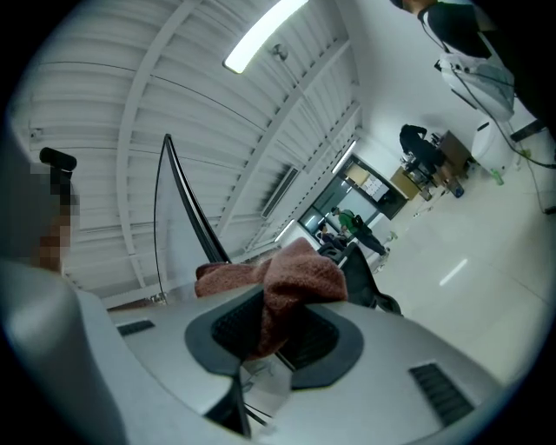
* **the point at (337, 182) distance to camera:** 4.5m
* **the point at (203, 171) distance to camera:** 1.6m
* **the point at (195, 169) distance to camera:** 1.5m
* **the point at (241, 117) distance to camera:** 1.4m
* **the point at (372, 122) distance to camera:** 2.6m
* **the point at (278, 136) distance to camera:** 1.8m
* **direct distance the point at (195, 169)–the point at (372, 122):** 4.3m
